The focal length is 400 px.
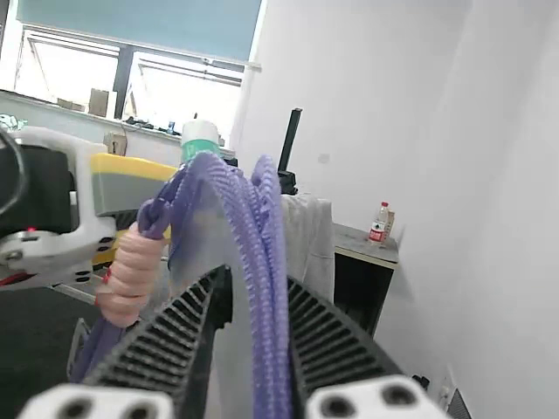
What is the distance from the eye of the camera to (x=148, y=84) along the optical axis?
2.391m

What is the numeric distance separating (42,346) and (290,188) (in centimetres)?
79.7

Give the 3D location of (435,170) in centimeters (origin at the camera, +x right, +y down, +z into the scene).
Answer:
(68.4, -14.7, 168.1)

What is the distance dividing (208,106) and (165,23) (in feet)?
1.788

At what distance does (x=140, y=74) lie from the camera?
2.380m

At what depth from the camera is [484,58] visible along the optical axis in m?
1.506

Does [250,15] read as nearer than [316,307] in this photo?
No

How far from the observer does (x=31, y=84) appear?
264.1 cm

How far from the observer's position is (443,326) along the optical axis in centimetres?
141.5

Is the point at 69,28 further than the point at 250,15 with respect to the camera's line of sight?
Yes

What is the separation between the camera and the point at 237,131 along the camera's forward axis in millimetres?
2058

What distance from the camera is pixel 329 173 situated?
1.891m

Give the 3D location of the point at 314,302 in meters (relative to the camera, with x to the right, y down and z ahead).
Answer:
(0.011, 0.026, 0.105)

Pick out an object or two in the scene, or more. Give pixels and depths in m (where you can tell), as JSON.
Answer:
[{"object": "wide window", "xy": [79, 74]}, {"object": "side desk", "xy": [365, 241], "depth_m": 1.673}, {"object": "bottle", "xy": [379, 223], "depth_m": 1.672}, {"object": "blind", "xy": [139, 22], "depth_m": 2.328}]

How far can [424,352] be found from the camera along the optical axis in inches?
58.67

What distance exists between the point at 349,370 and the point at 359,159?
180.9 centimetres

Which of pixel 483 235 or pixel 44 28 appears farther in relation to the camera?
pixel 44 28

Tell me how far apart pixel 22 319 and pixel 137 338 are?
23.26 inches
